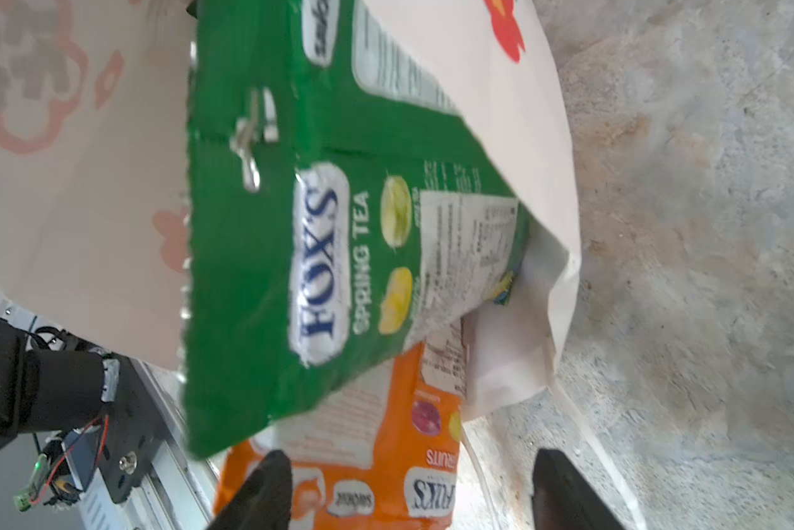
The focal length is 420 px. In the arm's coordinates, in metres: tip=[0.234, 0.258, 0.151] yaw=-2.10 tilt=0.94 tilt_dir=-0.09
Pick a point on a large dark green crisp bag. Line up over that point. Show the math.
Large dark green crisp bag: at (358, 216)
Where the gripper would land: (551, 431)
Gap right in the picture ≈ 0.003 m
Gap up in the picture ≈ 0.048 m
Picture right, in the arm's axes = (cos(yaw), sin(yaw)) = (cos(-2.10), sin(-2.10)) = (-0.505, -0.863)
Picture up, in the arm's axes = (-sin(yaw), cos(yaw)) = (0.863, -0.505)
Move = gap right × picture right + gap up × picture up = 0.003 × (-0.505, -0.863) + 0.048 × (0.863, -0.505) = (0.040, -0.027) m
Goal = tip + move = (0.234, 0.258) + (0.040, -0.027) = (0.274, 0.231) m
Distance to move = √(0.040² + (-0.027)²) = 0.048 m
Lined up already (within 0.02 m)? 0.048 ≥ 0.02, so no
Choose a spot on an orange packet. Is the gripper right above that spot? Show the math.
Orange packet: at (346, 482)
Where the gripper would land: (551, 431)
Gap right in the picture ≈ -0.028 m
Gap up in the picture ≈ -0.005 m
Picture right, in the arm's axes = (cos(yaw), sin(yaw)) = (cos(-2.10), sin(-2.10)) = (-0.505, -0.863)
Picture up, in the arm's axes = (-sin(yaw), cos(yaw)) = (0.863, -0.505)
Move = gap right × picture right + gap up × picture up = -0.028 × (-0.505, -0.863) + (-0.005) × (0.863, -0.505) = (0.010, 0.027) m
Goal = tip + move = (0.234, 0.258) + (0.010, 0.027) = (0.244, 0.285) m
Distance to move = √(0.010² + 0.027²) = 0.029 m
Lined up (within 0.02 m)? 0.029 ≥ 0.02, so no
